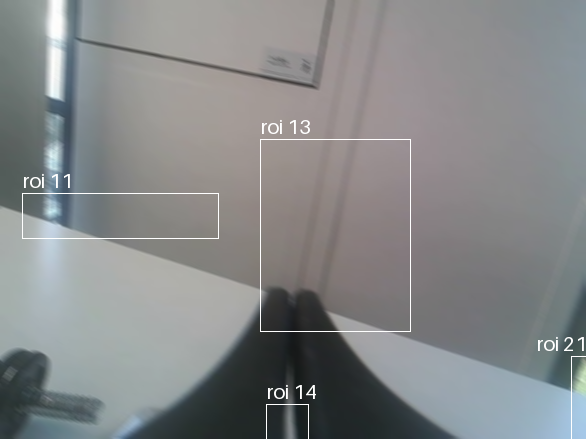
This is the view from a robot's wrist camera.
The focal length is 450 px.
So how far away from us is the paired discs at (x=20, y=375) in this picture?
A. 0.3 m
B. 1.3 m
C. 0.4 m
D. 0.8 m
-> C
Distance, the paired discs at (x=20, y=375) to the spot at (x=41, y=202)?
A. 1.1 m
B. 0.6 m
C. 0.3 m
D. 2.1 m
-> A
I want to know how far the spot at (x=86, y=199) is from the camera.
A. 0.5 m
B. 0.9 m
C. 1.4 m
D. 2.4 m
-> C
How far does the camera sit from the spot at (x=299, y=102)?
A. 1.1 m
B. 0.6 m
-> A
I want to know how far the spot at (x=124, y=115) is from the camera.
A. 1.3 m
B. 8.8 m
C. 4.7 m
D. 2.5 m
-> A
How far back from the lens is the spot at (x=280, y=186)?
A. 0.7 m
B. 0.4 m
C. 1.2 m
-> C
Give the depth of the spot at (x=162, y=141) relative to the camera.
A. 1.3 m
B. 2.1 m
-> A
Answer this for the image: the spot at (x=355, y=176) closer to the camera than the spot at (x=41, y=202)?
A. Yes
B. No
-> A
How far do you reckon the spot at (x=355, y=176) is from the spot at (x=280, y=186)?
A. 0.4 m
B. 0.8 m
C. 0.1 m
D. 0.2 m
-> D
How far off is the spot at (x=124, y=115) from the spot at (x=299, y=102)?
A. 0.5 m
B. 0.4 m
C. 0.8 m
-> A
